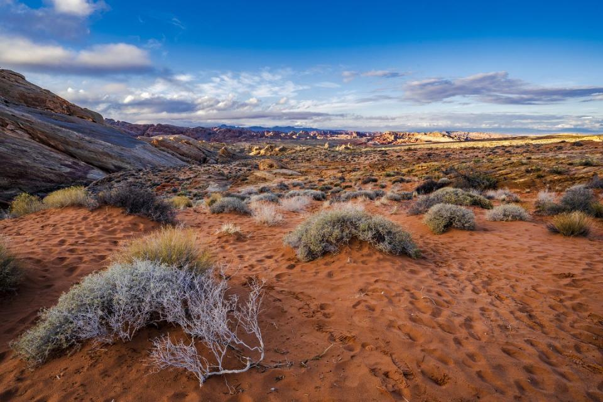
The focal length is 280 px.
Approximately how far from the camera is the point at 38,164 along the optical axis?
19.9m

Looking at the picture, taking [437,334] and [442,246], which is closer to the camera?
[437,334]

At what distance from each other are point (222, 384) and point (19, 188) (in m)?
22.5

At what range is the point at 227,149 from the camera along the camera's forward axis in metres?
60.8

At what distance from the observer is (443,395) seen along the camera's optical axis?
262 cm

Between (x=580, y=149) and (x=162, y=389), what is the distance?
3728cm

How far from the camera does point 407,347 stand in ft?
10.6

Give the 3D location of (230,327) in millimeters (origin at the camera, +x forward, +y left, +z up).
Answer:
(3447, 871, -1560)

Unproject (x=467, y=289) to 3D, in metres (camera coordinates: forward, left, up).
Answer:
(4.89, -2.91, -1.55)

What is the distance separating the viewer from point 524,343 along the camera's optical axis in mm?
3412

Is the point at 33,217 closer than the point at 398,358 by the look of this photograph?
No

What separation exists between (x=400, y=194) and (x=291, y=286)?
37.2 ft

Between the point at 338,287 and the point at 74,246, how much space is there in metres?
5.87

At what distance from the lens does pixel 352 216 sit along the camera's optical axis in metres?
6.69

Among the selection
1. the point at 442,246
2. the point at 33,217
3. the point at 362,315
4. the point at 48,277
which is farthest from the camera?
the point at 33,217

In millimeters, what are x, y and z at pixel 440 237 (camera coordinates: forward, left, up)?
(8117, -4020, -1048)

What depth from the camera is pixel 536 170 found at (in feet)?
56.4

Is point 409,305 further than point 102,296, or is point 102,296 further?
point 409,305

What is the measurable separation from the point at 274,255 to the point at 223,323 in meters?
3.76

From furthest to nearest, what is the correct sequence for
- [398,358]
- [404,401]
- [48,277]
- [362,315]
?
[48,277] > [362,315] > [398,358] > [404,401]

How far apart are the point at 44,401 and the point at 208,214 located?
9064 millimetres

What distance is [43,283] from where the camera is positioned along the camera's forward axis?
14.9 feet

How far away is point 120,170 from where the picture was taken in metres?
28.4
